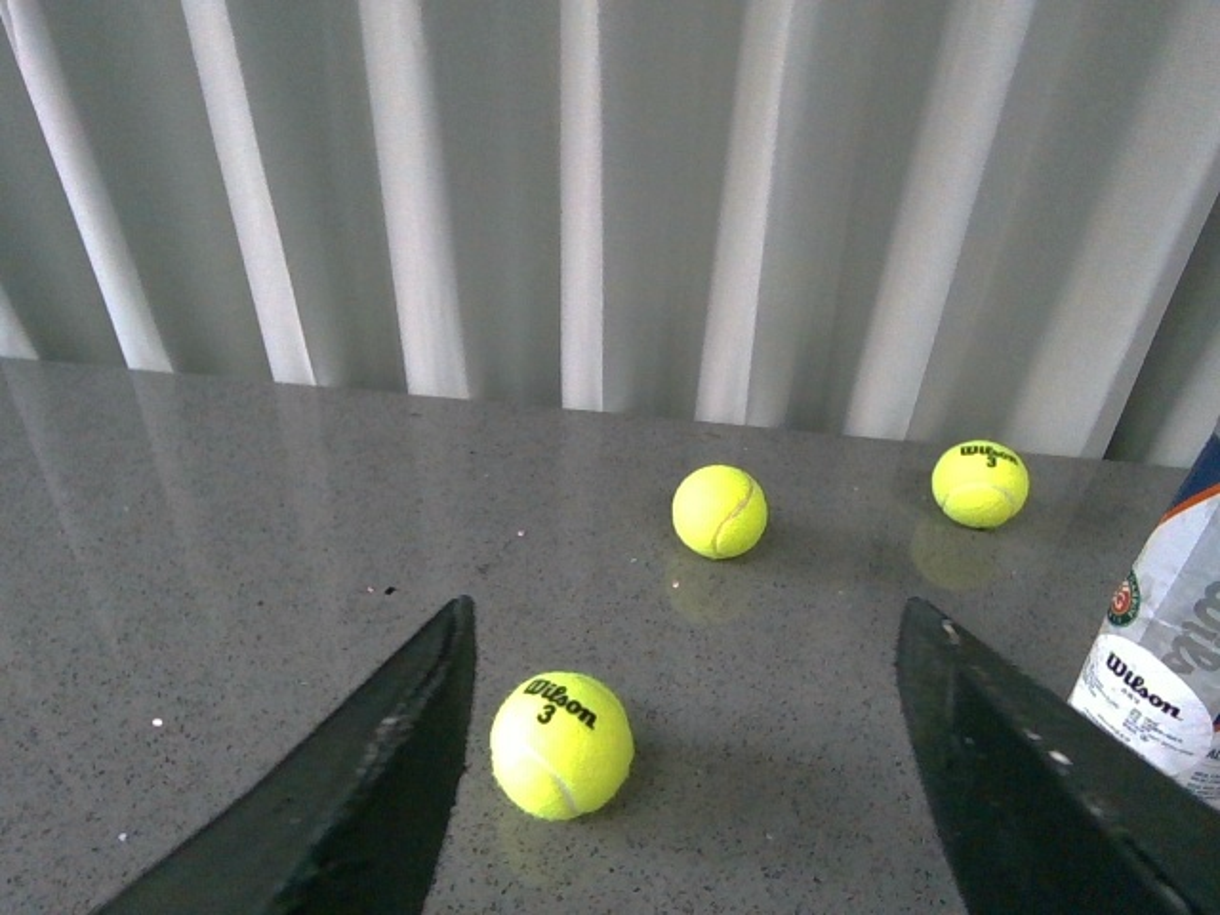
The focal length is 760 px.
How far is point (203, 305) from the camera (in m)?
0.781
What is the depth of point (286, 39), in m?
0.613
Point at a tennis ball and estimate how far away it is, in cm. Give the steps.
Pixel: (561, 732)
Edge pixels: (562, 673), (562, 818)
Size in the image = 818 - 673 = 145 px
Actual size ≈ 6.5 cm
Distance = focal length · actual size / size in the image = 760 · 6.5 / 145 = 34.1 cm
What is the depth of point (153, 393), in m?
0.744
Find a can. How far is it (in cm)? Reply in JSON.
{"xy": [1146, 687], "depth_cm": 34.3}
